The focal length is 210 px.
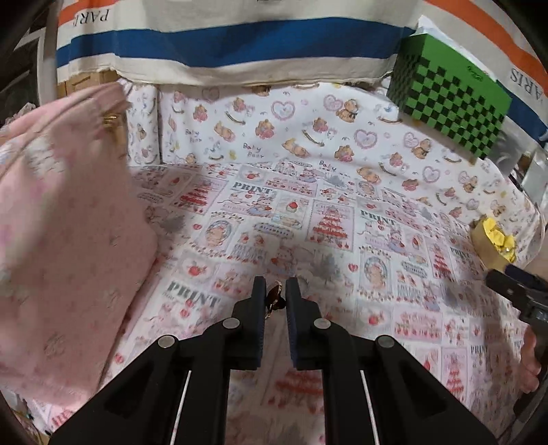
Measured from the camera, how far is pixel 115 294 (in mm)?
120

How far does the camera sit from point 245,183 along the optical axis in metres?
0.28

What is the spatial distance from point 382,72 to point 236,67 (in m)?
0.23

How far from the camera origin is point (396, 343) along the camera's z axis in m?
0.06

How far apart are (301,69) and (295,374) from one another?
0.33m

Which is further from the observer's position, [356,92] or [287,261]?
[356,92]

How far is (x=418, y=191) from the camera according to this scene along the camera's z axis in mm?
305

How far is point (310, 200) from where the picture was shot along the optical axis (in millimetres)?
267

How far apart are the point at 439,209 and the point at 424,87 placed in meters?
0.23

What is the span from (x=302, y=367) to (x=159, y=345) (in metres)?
0.06

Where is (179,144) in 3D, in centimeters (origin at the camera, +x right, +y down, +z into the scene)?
(-17.4, -15.7, 34.3)

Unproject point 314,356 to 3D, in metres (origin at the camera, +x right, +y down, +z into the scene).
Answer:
(0.015, 0.046, 0.065)

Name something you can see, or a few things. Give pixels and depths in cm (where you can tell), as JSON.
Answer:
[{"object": "pink cushion", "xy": [62, 223]}, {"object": "striped towel", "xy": [223, 45]}, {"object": "green checkered box", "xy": [449, 91]}, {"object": "printed cloth", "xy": [308, 240], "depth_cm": 22.1}]

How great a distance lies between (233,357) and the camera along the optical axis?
66 mm

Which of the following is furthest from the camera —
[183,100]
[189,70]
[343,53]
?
[183,100]

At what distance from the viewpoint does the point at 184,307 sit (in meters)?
0.16

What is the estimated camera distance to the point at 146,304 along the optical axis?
0.15 m

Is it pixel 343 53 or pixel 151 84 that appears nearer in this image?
pixel 343 53
